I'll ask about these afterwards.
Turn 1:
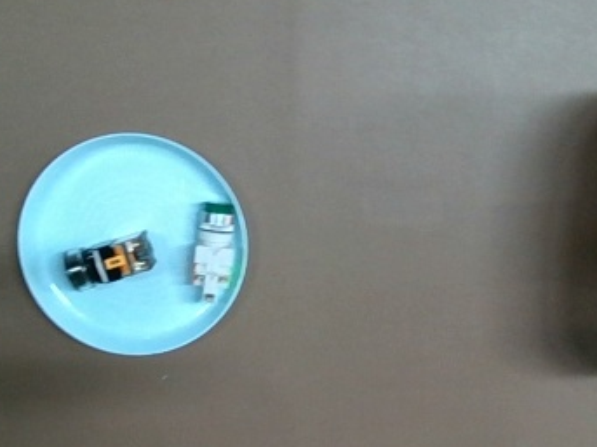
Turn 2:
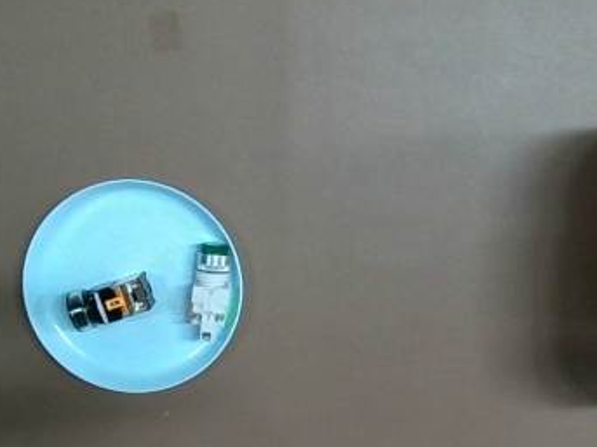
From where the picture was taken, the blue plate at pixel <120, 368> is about 588 millimetres away.
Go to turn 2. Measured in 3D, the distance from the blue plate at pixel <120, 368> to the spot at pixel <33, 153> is 198 millimetres.
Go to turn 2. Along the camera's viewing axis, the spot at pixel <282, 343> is 600 millimetres out.
